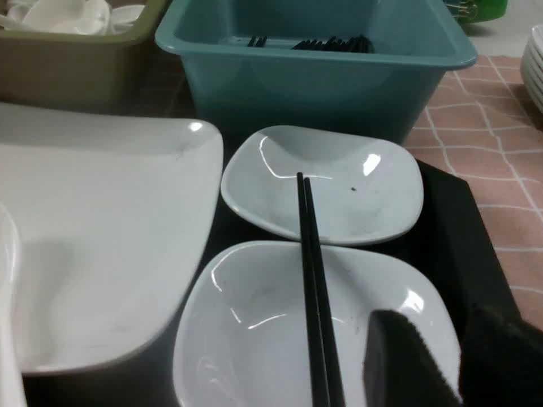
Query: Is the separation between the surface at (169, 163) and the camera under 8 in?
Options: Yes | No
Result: No
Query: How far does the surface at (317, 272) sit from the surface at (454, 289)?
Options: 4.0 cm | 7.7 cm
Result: 7.7 cm
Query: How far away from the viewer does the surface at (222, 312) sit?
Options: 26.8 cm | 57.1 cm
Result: 26.8 cm
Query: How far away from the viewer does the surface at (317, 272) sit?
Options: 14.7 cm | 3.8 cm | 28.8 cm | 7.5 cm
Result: 28.8 cm
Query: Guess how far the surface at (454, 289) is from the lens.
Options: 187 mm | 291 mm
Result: 291 mm
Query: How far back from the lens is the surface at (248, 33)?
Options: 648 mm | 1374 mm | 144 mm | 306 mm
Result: 648 mm
